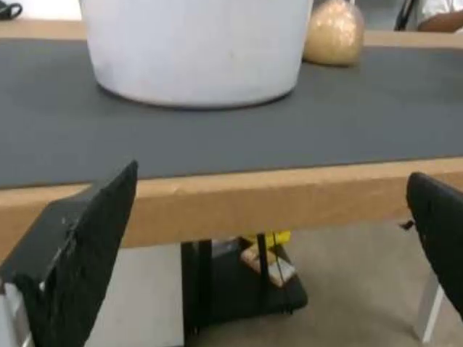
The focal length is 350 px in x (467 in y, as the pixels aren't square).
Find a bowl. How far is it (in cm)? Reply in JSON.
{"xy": [189, 16], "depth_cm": 24.4}
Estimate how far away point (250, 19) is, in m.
0.260
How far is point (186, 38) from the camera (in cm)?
25.1
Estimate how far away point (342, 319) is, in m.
1.266
